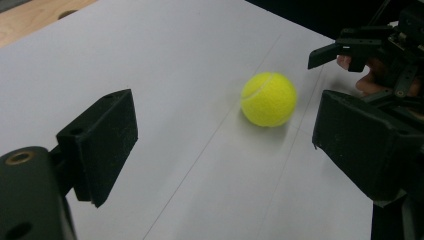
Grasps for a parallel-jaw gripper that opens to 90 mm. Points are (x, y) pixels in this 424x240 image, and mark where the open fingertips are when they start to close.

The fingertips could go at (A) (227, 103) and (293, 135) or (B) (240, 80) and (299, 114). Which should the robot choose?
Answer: B

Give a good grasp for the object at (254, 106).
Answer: [[235, 85], [298, 121]]

